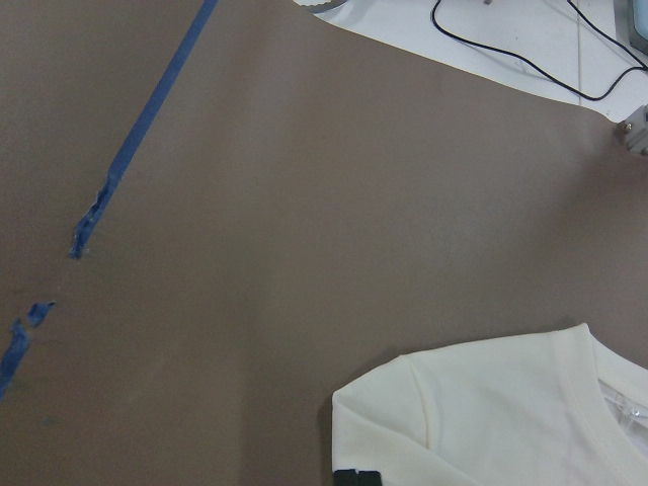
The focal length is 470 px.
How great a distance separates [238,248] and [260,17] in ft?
0.680

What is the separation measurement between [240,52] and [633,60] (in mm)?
560

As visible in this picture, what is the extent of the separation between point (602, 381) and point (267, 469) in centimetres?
22.2

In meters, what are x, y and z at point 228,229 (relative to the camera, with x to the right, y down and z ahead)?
(-0.061, -0.010, 0.301)

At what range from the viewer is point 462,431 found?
274 millimetres

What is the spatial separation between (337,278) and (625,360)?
20.3 centimetres

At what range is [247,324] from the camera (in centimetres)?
27.8

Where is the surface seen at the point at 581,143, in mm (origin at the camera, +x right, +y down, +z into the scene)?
(216, -86, 395)

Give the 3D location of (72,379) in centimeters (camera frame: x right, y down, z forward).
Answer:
(-13.2, 7.0, 24.7)

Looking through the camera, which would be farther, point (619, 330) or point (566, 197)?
point (566, 197)

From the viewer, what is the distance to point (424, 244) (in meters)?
0.325

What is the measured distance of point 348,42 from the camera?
392 mm

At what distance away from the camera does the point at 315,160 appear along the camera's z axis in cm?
33.6

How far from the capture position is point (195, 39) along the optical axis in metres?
0.361

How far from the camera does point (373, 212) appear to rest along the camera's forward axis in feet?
1.074

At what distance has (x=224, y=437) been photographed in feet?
0.819

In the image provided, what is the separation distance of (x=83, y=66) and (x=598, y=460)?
425 mm

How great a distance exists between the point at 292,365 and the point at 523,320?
6.26 inches

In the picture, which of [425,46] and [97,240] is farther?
[425,46]

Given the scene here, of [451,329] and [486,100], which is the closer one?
[451,329]

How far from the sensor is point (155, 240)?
0.945ft

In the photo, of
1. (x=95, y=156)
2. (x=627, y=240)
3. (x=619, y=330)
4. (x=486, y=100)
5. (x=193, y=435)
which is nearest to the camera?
(x=193, y=435)

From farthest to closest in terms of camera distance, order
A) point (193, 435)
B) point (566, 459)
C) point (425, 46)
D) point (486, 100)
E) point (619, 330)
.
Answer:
point (425, 46) > point (486, 100) > point (619, 330) > point (566, 459) > point (193, 435)
